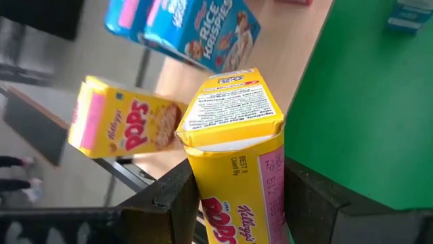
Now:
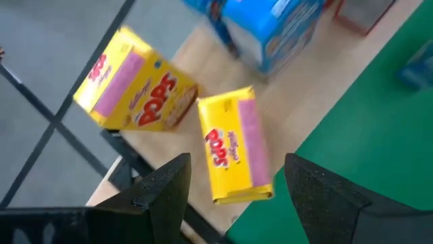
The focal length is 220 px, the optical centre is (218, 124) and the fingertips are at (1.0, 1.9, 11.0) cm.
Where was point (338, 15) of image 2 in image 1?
out of view
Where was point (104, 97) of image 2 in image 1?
[85, 134]
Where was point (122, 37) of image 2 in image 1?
[87, 85]
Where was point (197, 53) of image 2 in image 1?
[173, 76]
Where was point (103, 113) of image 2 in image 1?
[86, 146]
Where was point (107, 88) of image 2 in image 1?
[84, 126]
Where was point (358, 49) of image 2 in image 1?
[307, 18]
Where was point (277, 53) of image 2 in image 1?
[214, 54]
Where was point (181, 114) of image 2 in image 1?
[172, 132]
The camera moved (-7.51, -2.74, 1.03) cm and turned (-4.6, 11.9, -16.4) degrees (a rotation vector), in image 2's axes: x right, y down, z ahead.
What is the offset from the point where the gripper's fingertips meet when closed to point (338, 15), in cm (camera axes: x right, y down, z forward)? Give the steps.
Same point in image 1: out of view, so can't triangulate
Estimated depth ≈ 23.9 cm
Right of the camera ≈ 13.2 cm
Down from the camera ≈ -12.0 cm
From the fingertips = (right, down, depth) - fingertips = (13.2, -12.0, 23.9) - (1.0, 1.9, 11.0) = (12.2, -13.9, 12.9) cm
If I closed now, would that point be between the fingertips? no
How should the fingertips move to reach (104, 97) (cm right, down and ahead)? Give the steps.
Same point in image 1: (85, 134)
Lens distortion: small
Without the rotation = (85, 134) rotated by (4.6, -11.9, 16.4) degrees = (18, 65)
Shift in x = 18 - 104 = -86 px
Pixels from centre = 18 - 218 = -200 px
Depth = (focal length × move right - pixels from centre × move ahead) / shift = (220 × (-7.51) - (-200) × 1.03) / (-86) = (-1652.2 - (-206)) / (-86) = -1446.2 / (-86) = 16.8 cm
Right of the camera = (x - centre x) × depth / focal length = (104 - 218) × 16.8 / 220 = -8.7 cm
Down from the camera = (y - centre y) × depth / focal length = (97 - 124) × 16.8 / 220 = -2.1 cm
From the fingertips = (right, down, depth) - fingertips = (-8.7, -2.1, 16.8) - (1.0, 1.9, 11.0) = (-9.7, -4.0, 5.8) cm
If I closed now, would that point be between the fingertips? no
